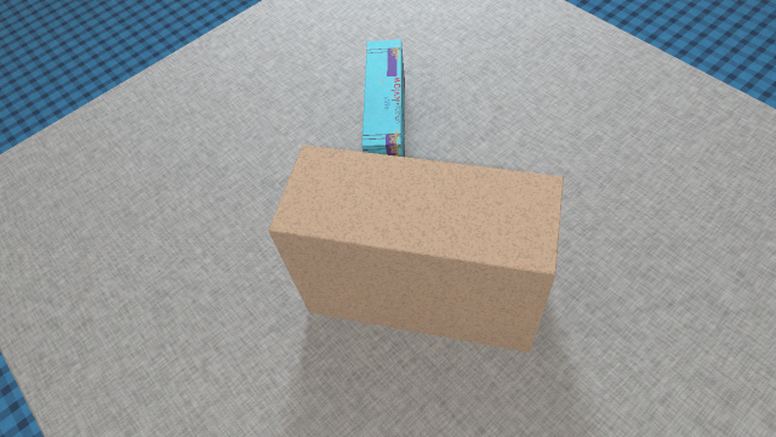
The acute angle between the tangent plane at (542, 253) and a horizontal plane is 0°.
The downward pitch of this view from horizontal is 56°.
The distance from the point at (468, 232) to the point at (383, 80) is 281mm.
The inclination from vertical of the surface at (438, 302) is 0°.
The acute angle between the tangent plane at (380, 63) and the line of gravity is 90°.
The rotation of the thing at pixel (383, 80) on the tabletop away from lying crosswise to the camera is 89°.
